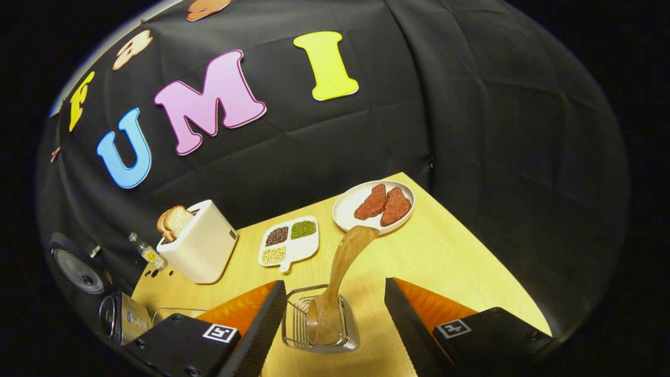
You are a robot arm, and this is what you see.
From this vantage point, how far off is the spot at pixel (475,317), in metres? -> Depth: 0.059 m.
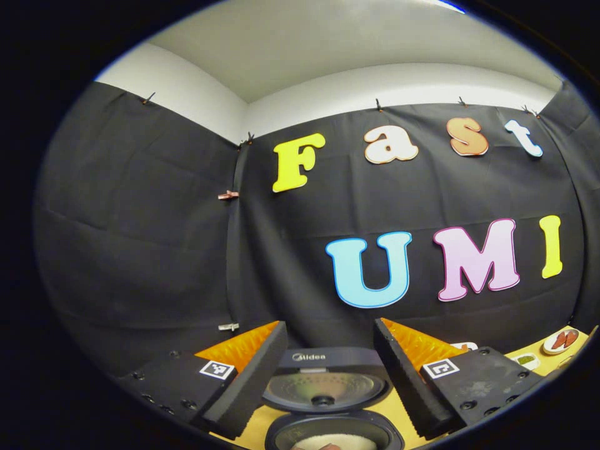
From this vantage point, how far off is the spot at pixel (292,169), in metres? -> Depth: 1.006 m.
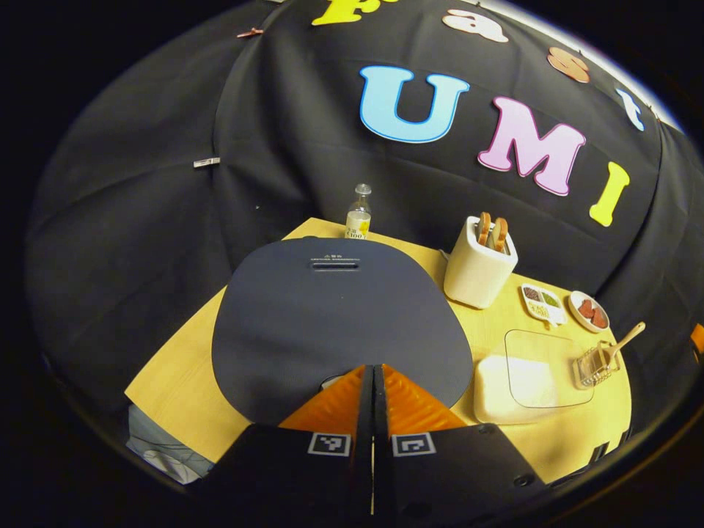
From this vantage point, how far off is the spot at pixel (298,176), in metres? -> Depth: 0.765 m.
